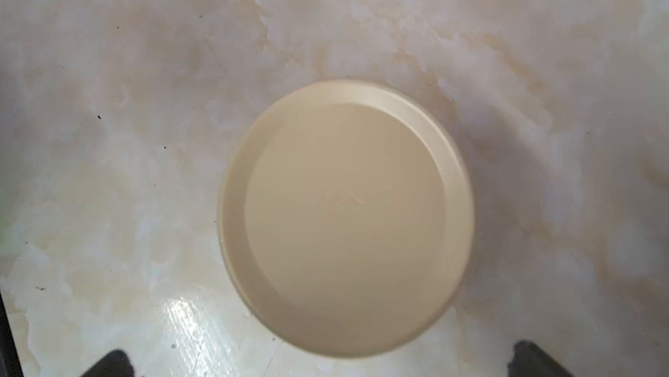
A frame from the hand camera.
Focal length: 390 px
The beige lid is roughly seventy-seven millimetres across.
